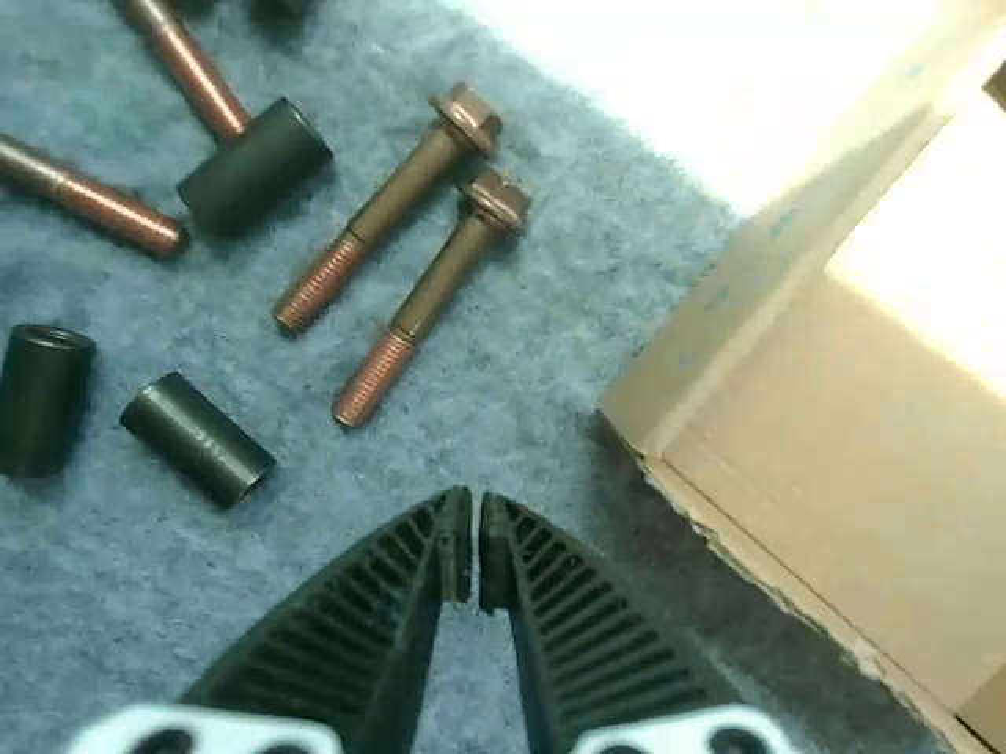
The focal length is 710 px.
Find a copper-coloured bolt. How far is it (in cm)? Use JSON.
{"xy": [497, 203], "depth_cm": 16.9}
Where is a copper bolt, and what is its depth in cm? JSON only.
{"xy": [131, 220], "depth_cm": 17.1}
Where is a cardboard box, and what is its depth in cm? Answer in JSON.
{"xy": [811, 409], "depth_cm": 19.5}
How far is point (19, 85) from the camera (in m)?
0.172
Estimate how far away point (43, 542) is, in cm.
18.6
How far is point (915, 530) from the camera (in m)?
0.202
